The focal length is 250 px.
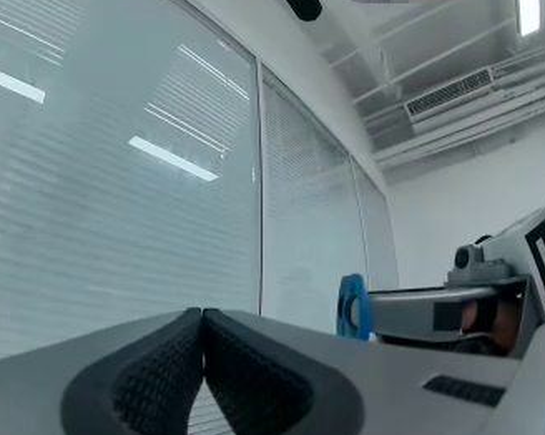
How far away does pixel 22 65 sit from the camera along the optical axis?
0.272 meters

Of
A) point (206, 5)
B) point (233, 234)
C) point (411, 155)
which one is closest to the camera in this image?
point (233, 234)

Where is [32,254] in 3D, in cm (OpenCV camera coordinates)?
(-37.2, 7.3, 28.3)

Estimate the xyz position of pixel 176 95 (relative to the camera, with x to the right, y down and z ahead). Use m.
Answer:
(-0.250, -0.339, 0.604)

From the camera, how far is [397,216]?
258.6cm

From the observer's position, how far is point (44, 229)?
11.91 inches

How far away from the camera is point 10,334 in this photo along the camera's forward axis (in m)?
0.235

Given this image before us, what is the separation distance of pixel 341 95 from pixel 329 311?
189.9 centimetres

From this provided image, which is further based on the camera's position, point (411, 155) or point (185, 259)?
point (411, 155)

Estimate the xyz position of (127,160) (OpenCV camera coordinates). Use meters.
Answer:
(-0.300, -0.119, 0.454)

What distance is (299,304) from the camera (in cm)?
87.0

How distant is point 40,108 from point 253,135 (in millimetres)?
663

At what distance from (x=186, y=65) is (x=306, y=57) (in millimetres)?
1343

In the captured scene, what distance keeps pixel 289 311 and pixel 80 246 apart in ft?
2.123

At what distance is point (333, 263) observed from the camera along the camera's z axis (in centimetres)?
116.0

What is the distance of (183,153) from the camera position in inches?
23.06

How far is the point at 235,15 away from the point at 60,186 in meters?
1.137

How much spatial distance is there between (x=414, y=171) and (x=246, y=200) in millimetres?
2522

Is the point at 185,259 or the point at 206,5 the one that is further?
the point at 206,5

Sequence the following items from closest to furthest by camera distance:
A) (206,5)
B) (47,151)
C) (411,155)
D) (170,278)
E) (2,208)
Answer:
(2,208) → (47,151) → (170,278) → (206,5) → (411,155)

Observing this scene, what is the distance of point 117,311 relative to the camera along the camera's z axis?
390mm

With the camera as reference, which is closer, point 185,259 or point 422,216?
point 185,259

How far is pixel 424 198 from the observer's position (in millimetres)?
2520
